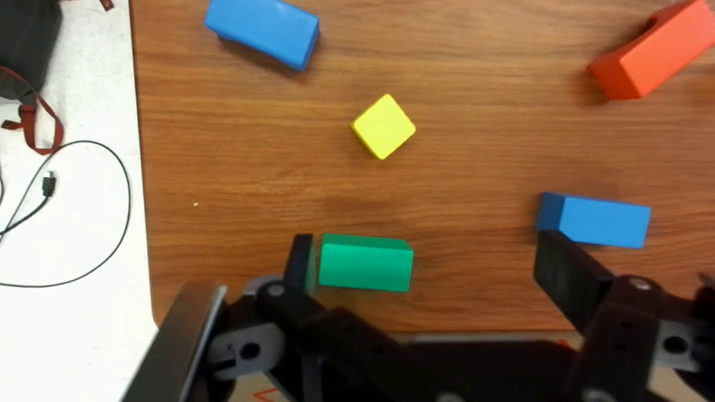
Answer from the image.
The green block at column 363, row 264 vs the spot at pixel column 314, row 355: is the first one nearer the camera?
No

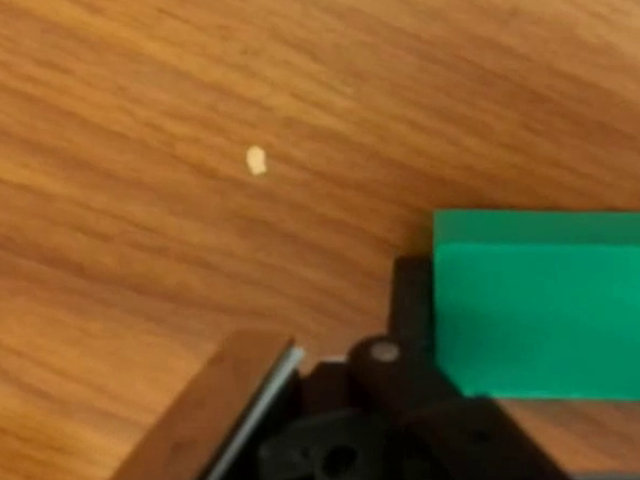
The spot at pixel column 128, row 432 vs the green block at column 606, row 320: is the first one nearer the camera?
No

